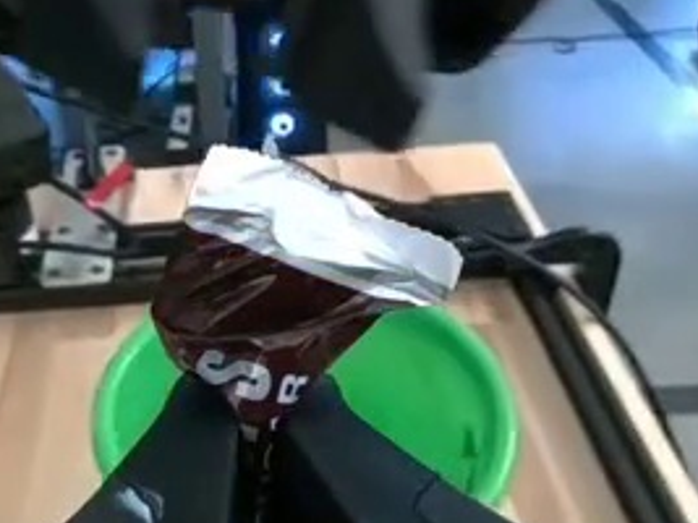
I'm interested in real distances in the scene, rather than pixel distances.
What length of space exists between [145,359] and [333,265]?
0.962ft

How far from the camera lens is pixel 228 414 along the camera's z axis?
89mm

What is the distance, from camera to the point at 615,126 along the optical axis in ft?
8.464

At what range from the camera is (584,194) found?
2.297m

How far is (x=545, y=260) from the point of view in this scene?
61.7cm

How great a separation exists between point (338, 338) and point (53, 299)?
536 mm

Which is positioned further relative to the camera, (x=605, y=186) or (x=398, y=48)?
(x=605, y=186)

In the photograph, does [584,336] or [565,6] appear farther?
[565,6]

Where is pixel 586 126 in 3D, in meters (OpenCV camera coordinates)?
(0.657, -0.383, 2.583)

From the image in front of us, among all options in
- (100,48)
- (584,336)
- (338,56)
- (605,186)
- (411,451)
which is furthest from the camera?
(605,186)

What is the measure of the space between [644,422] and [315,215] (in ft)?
1.513

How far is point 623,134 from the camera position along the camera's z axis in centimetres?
253.7

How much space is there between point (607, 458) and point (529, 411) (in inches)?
2.01

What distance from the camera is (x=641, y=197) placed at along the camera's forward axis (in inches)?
89.92

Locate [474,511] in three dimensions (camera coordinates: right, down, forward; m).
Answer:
(0.010, 0.020, 0.072)

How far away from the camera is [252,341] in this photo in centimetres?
9.2

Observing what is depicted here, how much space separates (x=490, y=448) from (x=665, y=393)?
1508 mm

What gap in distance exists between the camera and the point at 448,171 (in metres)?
0.735

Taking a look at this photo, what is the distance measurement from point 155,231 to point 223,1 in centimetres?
45.8

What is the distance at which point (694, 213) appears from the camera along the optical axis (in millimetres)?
2231

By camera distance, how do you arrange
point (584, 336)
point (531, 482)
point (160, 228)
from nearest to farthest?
point (531, 482) < point (584, 336) < point (160, 228)

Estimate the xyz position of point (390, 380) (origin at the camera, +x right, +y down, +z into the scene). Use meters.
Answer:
(0.018, 0.057, 0.415)

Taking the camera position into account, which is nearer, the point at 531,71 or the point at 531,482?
the point at 531,482
